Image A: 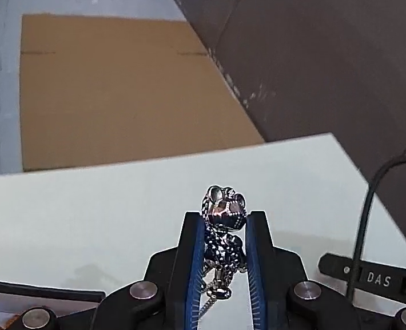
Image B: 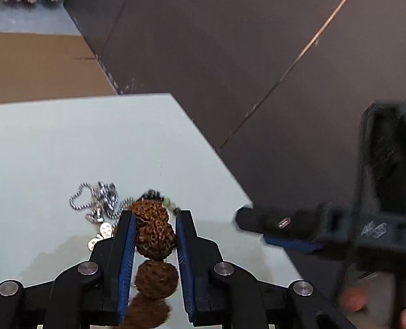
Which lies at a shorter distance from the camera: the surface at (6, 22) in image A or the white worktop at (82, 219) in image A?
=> the white worktop at (82, 219) in image A
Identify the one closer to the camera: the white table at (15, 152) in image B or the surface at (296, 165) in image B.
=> the white table at (15, 152) in image B
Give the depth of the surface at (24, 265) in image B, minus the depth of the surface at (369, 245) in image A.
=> -17.1 centimetres
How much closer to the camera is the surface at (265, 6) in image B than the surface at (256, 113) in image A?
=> 47.3 centimetres
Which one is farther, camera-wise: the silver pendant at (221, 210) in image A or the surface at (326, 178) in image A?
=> the surface at (326, 178) in image A
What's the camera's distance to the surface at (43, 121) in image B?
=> about 22.7 centimetres
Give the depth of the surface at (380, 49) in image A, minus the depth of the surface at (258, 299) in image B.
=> 60.0 centimetres
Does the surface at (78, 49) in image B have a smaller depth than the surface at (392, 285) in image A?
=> no
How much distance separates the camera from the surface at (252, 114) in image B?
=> about 69.1 centimetres
